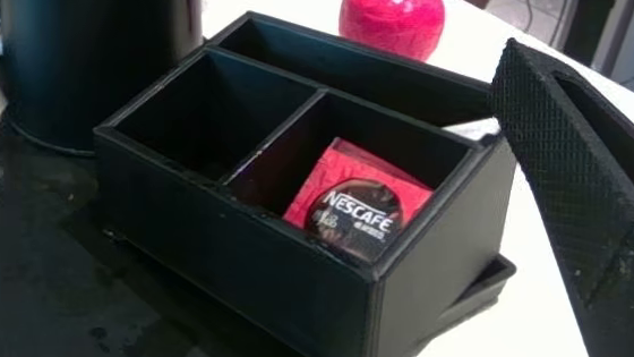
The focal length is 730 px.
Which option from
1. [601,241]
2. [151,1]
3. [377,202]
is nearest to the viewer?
[601,241]

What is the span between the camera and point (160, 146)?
15.34 inches

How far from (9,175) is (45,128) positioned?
0.119ft

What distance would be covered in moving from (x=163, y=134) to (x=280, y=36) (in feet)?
0.273

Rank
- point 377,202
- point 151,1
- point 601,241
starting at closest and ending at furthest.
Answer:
point 601,241 → point 377,202 → point 151,1

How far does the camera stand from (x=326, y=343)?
0.995 feet

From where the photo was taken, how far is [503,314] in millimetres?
379

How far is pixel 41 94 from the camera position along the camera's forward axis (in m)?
0.411

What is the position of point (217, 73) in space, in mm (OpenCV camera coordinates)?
(-55, -58, 392)

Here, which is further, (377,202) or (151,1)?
(151,1)

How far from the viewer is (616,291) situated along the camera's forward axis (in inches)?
3.89

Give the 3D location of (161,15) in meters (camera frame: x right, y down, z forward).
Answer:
(-0.089, -0.093, 0.400)

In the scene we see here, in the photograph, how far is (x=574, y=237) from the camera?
109 millimetres

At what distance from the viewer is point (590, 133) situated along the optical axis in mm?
108

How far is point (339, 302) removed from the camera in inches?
11.39

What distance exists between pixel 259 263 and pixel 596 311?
21.3 cm

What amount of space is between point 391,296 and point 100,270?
15.3 cm

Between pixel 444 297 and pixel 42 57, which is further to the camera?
pixel 42 57

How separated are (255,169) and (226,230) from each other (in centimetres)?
3.3

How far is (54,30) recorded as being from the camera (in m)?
0.386

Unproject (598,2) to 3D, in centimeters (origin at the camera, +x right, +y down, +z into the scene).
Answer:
(48.0, -31.2, 136.2)

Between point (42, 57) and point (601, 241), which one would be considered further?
point (42, 57)

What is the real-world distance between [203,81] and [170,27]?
0.145 ft
